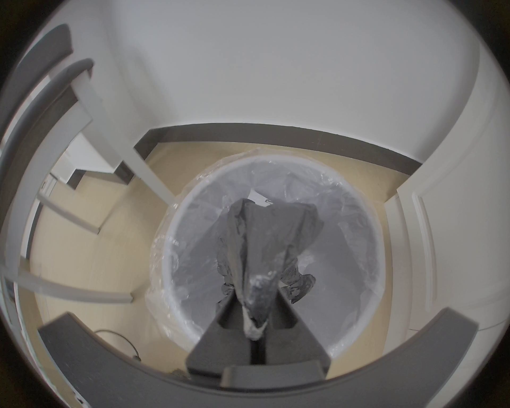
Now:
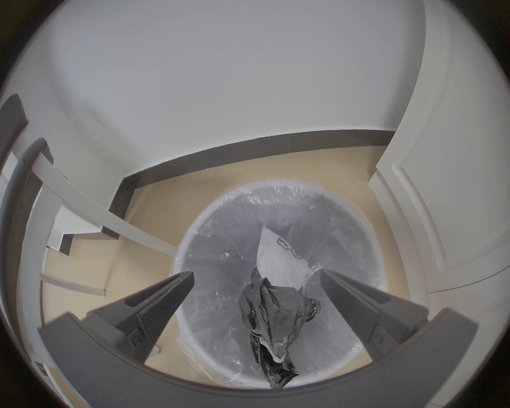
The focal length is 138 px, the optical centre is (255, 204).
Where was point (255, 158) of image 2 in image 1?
[282, 146]
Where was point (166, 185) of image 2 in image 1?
[189, 146]
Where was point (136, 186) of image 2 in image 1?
[160, 141]
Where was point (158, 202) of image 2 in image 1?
[177, 160]
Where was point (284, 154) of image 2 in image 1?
[312, 150]
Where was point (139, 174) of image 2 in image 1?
[166, 129]
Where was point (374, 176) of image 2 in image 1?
[392, 199]
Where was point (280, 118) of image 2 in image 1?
[318, 113]
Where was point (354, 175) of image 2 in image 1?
[372, 192]
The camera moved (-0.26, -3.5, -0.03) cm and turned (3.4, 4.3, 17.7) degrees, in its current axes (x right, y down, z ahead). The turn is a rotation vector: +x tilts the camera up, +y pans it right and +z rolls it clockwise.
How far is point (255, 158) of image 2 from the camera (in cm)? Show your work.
Same point in image 1: (282, 146)
Lens distortion: small
With the camera's turn undone = (282, 146) rotated by (-3.4, -4.3, -17.7) degrees = (254, 152)
Parallax in y = 152 - 158 = -6 px, too small to triangulate
Estimated depth: about 55.1 cm
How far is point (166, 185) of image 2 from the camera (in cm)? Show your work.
Same point in image 1: (189, 146)
Lens distortion: too large to triangulate
Estimated depth: about 56.7 cm
